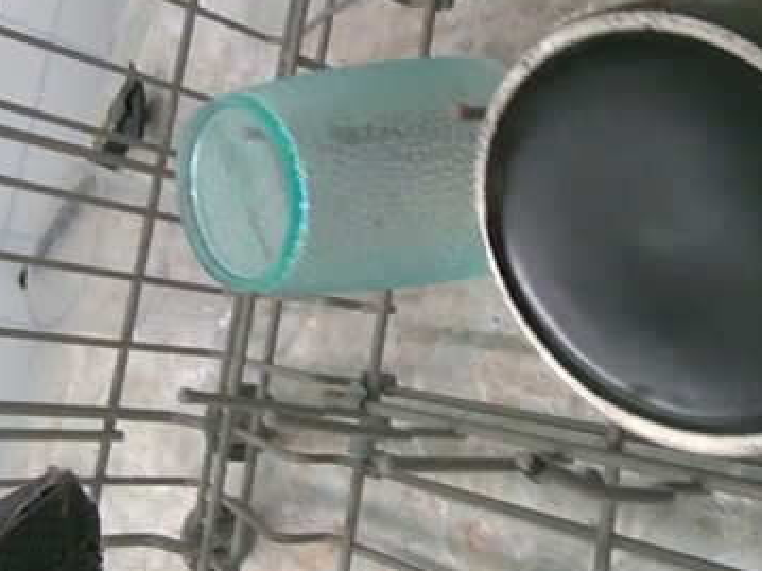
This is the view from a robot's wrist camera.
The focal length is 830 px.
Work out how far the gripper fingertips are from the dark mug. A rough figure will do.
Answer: 64 mm
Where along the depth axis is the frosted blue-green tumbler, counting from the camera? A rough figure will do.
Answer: 212 mm
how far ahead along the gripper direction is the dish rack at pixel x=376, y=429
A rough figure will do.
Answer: 165 mm
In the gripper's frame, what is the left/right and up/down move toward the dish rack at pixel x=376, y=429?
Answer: 41 mm to the left, 129 mm down
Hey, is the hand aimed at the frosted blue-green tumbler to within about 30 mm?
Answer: no
